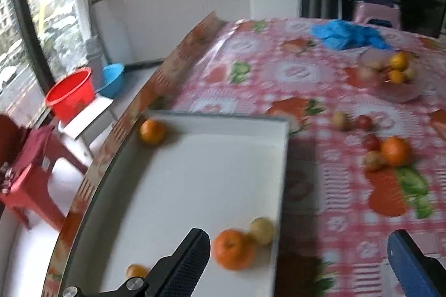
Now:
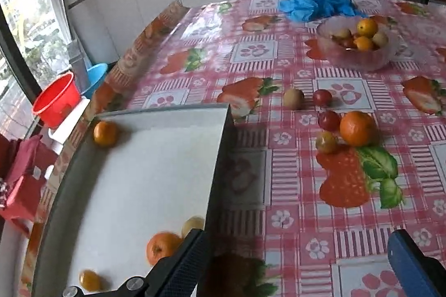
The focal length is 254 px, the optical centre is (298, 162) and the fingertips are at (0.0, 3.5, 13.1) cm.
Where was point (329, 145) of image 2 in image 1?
[374, 164]
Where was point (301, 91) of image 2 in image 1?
[345, 115]
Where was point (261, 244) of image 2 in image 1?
[319, 244]
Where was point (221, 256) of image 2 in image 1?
[283, 255]
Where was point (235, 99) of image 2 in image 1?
[284, 115]
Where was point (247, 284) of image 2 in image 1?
[307, 280]
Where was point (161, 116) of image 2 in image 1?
[215, 122]
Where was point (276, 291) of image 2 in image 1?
[333, 286]
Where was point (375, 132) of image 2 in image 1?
[409, 155]
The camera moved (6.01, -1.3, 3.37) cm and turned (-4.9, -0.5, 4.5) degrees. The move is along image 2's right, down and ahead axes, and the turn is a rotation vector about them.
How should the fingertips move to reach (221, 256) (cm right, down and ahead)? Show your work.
Match in image 1: (283, 255)
Lens distortion: too large to triangulate
Depth ≈ 20.4 cm
Right of the camera ≈ -6.7 cm
Down from the camera ≈ 8.2 cm
From the fingertips = (right, down, depth) − fingertips = (-6.7, 8.2, 20.4) − (0.0, 3.5, 13.1) = (-6.7, 4.7, 7.3) cm
Between the fingers? no
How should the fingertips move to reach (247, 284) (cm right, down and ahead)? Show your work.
Match in image 1: (307, 280)
Lens distortion: too large to triangulate
Depth ≈ 19.1 cm
Right of the camera ≈ -4.2 cm
Down from the camera ≈ 10.1 cm
From the fingertips = (right, down, depth) − fingertips = (-4.2, 10.1, 19.1) − (0.0, 3.5, 13.1) = (-4.2, 6.6, 6.0) cm
Between the fingers? no
